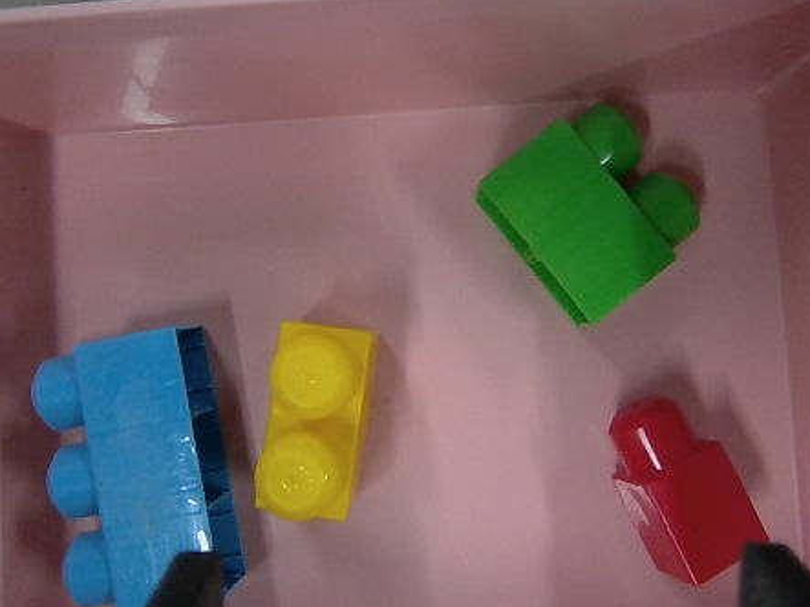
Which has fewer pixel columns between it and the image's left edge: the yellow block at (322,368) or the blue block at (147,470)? the blue block
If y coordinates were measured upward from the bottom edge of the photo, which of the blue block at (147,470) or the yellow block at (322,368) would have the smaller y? the blue block
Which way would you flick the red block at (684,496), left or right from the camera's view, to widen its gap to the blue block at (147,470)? right
